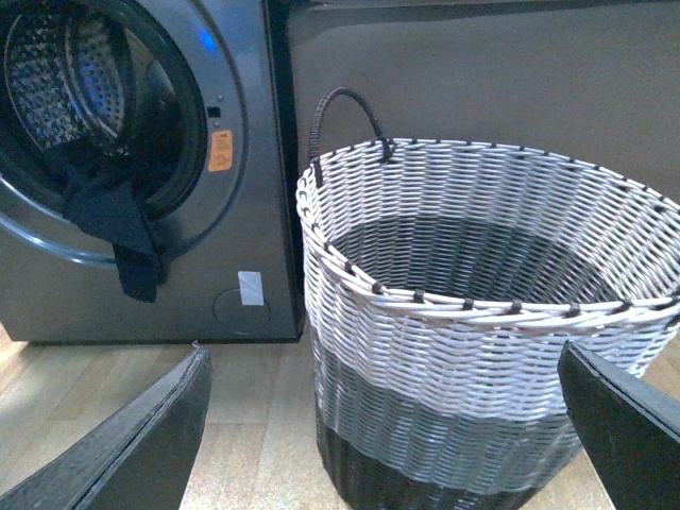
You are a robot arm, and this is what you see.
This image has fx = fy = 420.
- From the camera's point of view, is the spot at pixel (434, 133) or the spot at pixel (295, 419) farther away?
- the spot at pixel (295, 419)
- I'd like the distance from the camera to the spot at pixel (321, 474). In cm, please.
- 62.6 cm
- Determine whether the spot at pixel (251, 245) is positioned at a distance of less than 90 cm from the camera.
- yes
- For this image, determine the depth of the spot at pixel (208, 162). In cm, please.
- 64.6 cm
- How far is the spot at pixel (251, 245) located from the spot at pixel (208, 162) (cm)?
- 14.6 cm
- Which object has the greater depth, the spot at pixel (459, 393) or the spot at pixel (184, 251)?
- the spot at pixel (184, 251)
